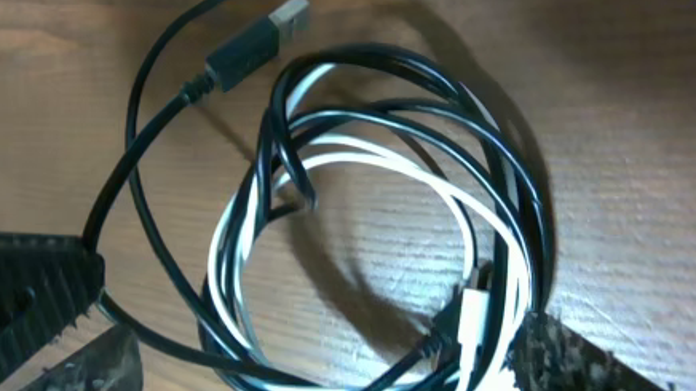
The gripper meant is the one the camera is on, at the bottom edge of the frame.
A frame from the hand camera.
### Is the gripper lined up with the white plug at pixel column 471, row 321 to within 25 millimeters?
No

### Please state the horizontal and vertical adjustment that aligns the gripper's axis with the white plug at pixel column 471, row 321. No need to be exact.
Right by 49 millimeters; down by 34 millimeters

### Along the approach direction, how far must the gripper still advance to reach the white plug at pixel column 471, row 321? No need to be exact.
About 58 millimeters

